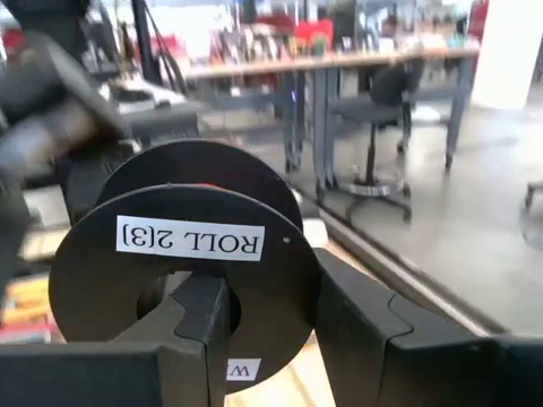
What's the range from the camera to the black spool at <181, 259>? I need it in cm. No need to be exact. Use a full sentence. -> The black spool at <181, 259> lies at roughly 9 cm from the camera.
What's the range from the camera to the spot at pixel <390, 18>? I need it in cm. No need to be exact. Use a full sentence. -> The spot at pixel <390, 18> lies at roughly 362 cm from the camera.
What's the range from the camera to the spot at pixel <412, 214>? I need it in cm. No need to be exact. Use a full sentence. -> The spot at pixel <412, 214> lies at roughly 260 cm from the camera.
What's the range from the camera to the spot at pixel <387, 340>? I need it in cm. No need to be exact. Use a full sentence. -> The spot at pixel <387, 340> lies at roughly 6 cm from the camera.
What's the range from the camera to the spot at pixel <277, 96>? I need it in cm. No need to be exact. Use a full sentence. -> The spot at pixel <277, 96> lies at roughly 336 cm from the camera.
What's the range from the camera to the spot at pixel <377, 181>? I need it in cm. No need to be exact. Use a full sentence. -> The spot at pixel <377, 181> lies at roughly 282 cm from the camera.
